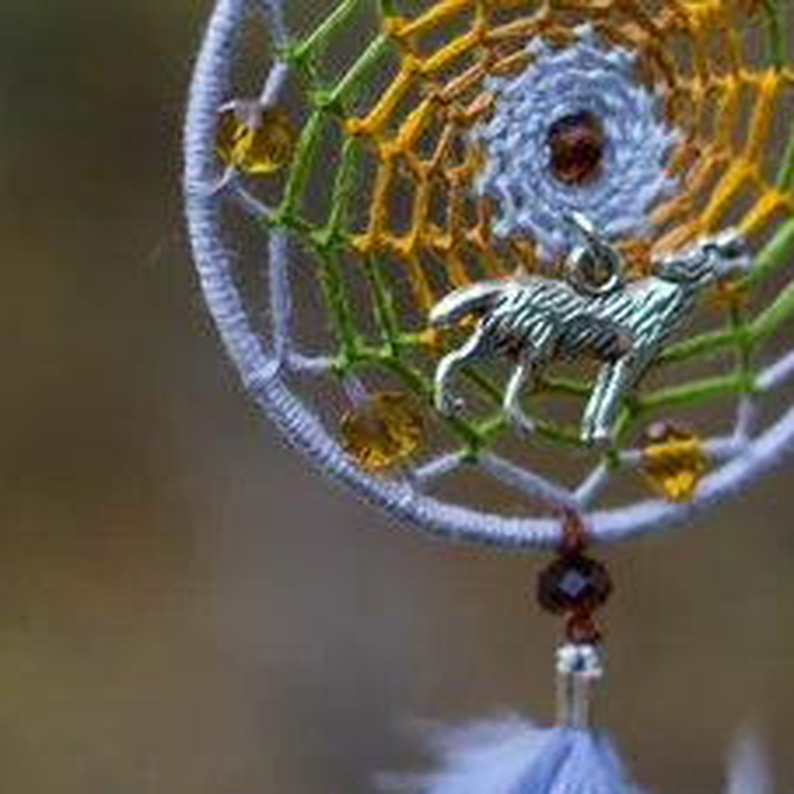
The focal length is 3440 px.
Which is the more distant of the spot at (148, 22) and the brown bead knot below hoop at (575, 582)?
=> The spot at (148, 22)
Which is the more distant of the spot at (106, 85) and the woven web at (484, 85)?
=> The spot at (106, 85)
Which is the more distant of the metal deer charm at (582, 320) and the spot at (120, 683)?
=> The spot at (120, 683)
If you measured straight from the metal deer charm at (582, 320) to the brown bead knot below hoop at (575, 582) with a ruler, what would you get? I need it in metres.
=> Around 0.028 m
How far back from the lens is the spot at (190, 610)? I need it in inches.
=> Around 17.9 in
